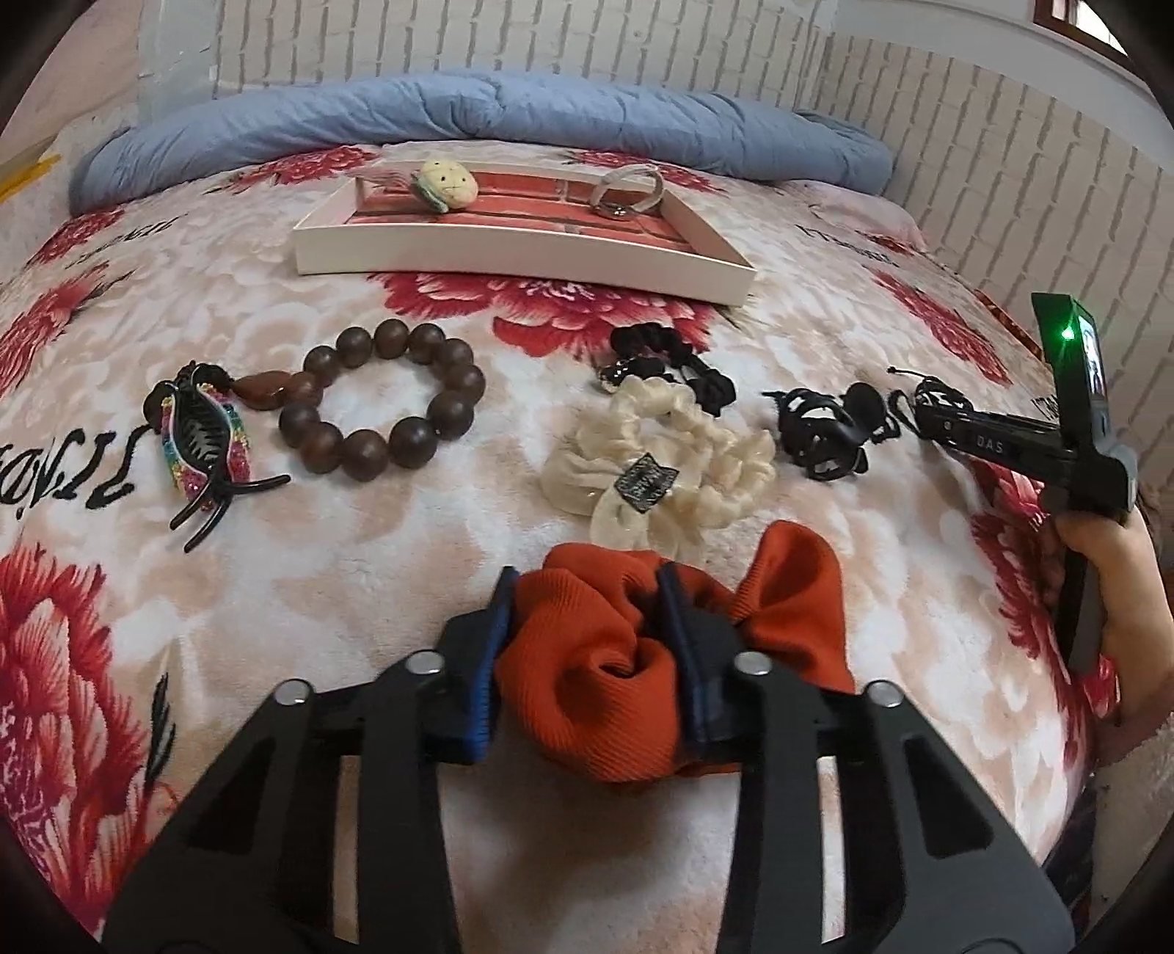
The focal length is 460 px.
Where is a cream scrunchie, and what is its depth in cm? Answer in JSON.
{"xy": [661, 470], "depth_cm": 15.9}
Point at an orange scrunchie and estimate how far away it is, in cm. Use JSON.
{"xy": [632, 705], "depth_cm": 6.9}
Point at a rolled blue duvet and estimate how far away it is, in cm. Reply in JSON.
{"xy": [470, 125], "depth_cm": 63.8}
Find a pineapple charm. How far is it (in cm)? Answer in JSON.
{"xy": [446, 186], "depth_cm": 32.0}
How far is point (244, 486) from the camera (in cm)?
13.6
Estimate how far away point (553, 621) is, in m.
0.09
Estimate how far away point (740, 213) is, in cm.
54.5
